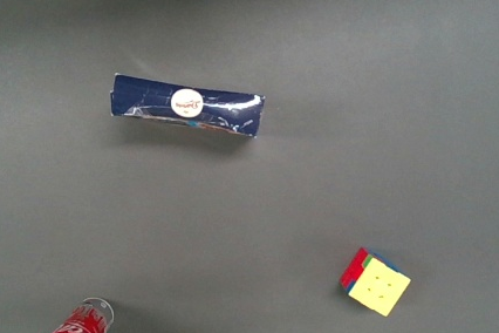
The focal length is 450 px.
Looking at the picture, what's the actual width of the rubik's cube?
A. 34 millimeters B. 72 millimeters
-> B
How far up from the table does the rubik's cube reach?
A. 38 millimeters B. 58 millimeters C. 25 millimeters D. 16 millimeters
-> B
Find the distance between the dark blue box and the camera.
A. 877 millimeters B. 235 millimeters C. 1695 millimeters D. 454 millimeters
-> D
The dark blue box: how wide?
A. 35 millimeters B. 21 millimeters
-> A
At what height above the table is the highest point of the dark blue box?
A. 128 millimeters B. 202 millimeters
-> A
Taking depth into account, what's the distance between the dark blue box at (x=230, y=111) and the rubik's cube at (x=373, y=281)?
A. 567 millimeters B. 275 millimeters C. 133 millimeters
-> B
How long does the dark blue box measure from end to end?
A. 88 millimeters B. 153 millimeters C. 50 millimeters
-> B
